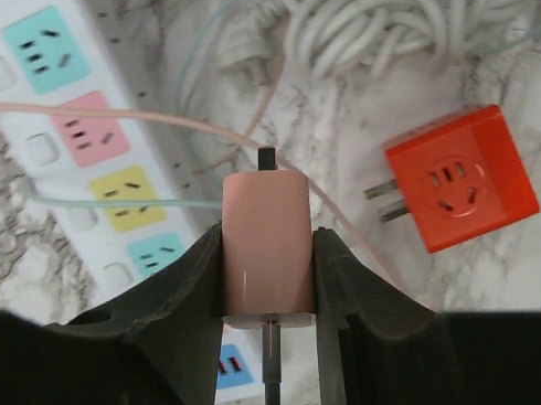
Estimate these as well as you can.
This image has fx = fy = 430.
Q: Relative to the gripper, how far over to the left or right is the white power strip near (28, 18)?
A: left: 4.7 inches
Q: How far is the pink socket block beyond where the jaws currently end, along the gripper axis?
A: 3.2 inches
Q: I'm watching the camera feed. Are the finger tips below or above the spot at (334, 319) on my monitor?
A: above
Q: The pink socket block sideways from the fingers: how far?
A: left: 3.9 inches
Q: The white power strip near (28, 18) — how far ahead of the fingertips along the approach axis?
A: 4.3 inches
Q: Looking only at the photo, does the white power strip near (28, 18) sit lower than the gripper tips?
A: no
